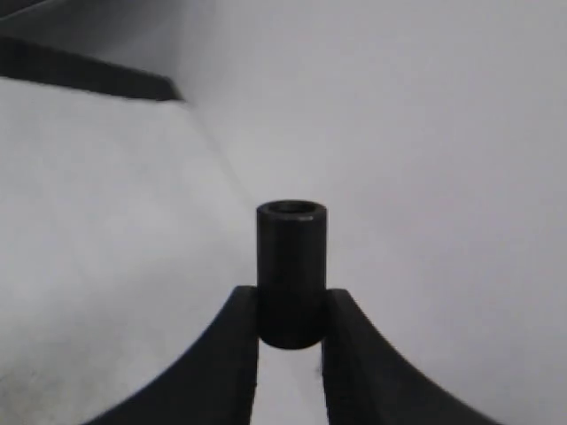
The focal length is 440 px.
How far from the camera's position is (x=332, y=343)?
98 millimetres

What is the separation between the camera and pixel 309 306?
0.109 meters

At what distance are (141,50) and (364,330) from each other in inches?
24.54

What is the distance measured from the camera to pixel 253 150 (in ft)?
1.726

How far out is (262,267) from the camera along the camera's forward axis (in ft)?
0.357

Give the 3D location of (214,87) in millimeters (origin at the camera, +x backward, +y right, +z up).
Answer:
(-563, -89, 137)

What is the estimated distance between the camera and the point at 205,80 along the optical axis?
571 mm

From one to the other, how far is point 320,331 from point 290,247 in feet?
0.081

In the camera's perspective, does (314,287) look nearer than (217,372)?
No

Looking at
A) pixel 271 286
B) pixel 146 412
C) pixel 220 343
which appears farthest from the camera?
pixel 271 286

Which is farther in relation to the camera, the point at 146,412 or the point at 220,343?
the point at 220,343

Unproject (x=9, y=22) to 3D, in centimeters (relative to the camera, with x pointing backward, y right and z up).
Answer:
(-44.6, -27.8, 17.3)

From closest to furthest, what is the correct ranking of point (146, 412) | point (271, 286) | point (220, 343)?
point (146, 412), point (220, 343), point (271, 286)

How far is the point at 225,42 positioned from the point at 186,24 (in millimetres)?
74

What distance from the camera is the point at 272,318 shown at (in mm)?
109

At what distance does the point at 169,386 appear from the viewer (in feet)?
0.234

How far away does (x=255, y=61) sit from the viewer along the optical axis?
21.17 inches

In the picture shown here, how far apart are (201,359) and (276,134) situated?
1.462 ft

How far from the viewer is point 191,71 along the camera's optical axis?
22.92 inches

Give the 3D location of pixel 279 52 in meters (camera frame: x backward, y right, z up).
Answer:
(-0.523, -0.006, 0.168)

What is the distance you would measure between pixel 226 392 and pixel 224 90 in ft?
1.694
